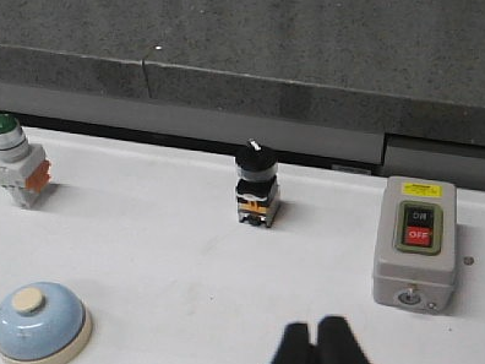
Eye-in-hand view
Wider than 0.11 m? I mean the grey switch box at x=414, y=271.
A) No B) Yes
A
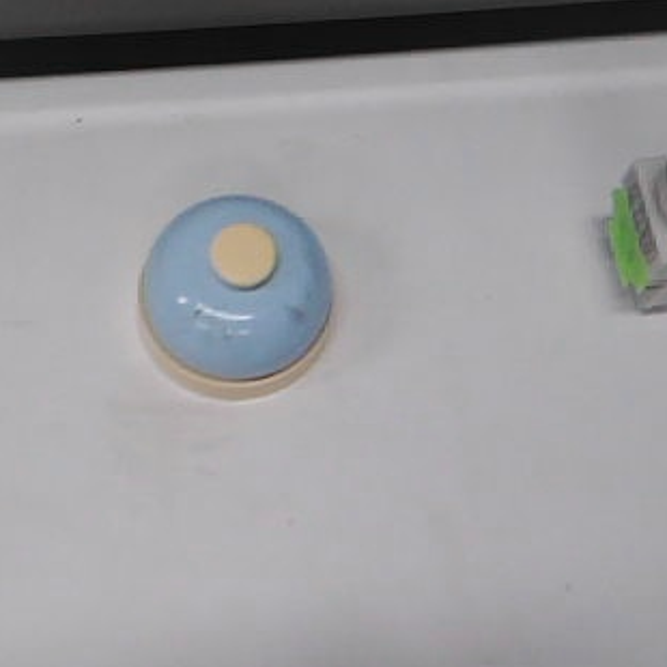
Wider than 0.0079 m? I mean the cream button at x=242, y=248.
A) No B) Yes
B
